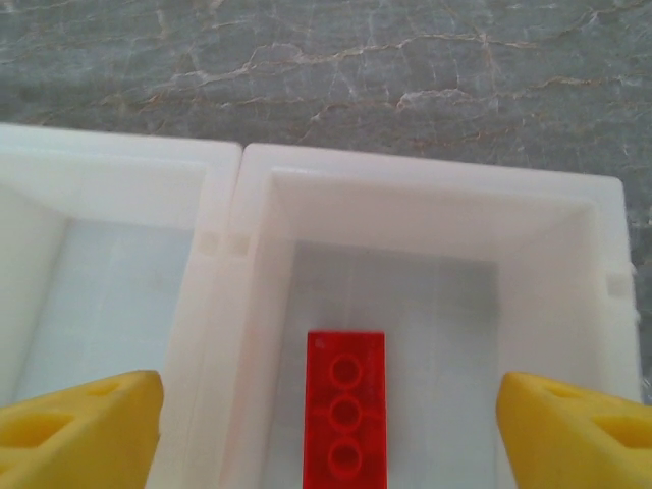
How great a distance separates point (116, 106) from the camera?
0.757ft

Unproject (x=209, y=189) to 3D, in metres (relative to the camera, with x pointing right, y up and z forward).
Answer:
(-0.038, 0.016, 0.126)

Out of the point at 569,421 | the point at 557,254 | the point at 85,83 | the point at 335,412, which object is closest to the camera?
the point at 569,421

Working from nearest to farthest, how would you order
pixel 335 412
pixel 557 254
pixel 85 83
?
pixel 557 254 → pixel 335 412 → pixel 85 83

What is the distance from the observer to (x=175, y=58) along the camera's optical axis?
0.784 feet

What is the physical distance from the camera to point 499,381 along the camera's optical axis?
177mm

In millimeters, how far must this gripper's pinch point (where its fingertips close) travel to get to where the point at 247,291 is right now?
39

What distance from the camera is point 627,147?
0.211m

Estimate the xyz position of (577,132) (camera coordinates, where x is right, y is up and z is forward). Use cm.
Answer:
(13.4, 5.9, 21.5)

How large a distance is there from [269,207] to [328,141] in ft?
0.343

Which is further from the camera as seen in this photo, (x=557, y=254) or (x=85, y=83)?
(x=85, y=83)

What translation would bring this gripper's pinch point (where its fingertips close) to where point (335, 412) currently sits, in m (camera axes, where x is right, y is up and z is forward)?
(0.002, -0.032, 0.062)

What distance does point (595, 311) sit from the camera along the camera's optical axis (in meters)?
0.114

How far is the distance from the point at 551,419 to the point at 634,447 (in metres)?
0.014

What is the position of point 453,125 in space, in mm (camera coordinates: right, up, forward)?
(68, 64, 219)

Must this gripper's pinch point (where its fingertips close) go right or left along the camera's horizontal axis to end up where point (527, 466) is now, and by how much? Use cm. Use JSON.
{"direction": "right", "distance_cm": 4.0}

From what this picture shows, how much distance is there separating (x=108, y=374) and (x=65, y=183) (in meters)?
0.090

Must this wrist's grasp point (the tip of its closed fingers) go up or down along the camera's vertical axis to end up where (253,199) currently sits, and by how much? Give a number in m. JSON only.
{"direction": "up", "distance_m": 0.048}

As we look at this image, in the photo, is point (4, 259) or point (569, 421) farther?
point (4, 259)

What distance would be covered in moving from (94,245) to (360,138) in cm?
15.0

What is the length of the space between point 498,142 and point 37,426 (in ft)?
0.727

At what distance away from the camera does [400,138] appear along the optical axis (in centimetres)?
21.8

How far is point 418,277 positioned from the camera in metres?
0.190

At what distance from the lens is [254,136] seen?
0.222 meters

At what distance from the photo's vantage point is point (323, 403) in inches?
6.16

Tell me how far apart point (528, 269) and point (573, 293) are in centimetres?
3.3

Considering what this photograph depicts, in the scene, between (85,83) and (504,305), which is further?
(85,83)
